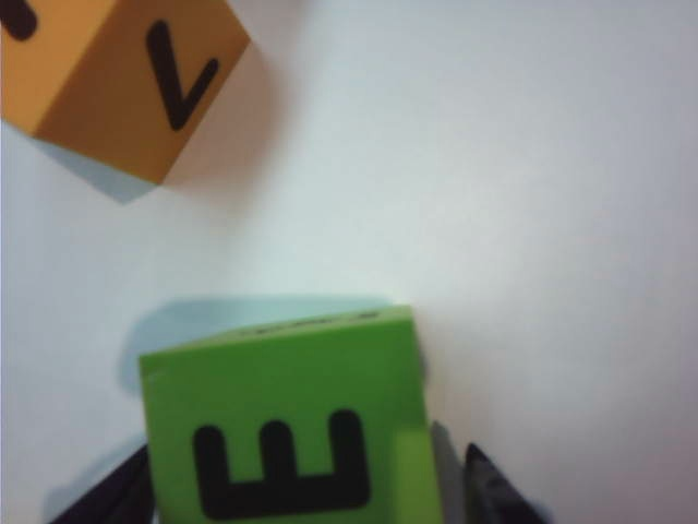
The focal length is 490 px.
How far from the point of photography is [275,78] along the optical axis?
0.143 m

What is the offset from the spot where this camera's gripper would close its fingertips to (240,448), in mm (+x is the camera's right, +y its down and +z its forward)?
(-11, -6, -8)

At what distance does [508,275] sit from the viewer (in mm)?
135

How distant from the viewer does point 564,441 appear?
0.434ft

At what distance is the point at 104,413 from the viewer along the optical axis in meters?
0.144

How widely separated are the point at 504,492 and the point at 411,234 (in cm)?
7.3

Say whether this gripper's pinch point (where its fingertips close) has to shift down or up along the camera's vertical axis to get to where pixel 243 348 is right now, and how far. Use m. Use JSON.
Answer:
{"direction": "up", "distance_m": 0.023}

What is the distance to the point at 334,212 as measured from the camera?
14.0 cm

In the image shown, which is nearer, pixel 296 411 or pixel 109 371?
pixel 296 411

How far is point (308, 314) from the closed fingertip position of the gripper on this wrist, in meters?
0.051

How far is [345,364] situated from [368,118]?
8.1cm

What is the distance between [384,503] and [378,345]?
0.088ft

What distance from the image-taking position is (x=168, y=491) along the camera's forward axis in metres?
0.088

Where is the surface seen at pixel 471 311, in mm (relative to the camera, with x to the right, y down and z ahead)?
(31, 13, 136)

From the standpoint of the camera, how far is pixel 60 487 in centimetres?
14.5

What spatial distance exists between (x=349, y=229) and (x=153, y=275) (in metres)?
0.059

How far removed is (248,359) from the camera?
0.087 metres

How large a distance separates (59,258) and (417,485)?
0.404 ft

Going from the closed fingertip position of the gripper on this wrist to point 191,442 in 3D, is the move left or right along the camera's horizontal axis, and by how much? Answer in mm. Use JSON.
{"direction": "left", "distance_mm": 20}

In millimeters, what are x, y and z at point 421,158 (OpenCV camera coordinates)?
(18, -29, 138)

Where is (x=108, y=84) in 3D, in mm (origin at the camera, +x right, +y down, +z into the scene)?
(-53, -38, 105)

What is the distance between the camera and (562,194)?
0.134 metres

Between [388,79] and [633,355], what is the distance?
0.100 metres

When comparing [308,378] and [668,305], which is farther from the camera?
[668,305]

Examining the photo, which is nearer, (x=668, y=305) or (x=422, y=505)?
(x=422, y=505)
